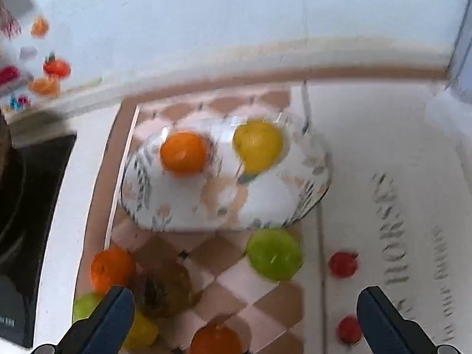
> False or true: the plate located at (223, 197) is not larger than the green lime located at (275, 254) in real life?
false
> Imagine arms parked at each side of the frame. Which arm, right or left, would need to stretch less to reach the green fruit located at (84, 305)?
left
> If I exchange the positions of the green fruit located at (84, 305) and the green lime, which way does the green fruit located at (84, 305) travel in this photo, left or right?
right
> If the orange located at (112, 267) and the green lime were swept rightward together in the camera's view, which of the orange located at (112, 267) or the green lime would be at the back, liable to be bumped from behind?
the orange
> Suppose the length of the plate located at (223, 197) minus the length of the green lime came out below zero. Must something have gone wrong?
yes
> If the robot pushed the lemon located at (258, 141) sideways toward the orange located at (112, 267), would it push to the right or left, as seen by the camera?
left
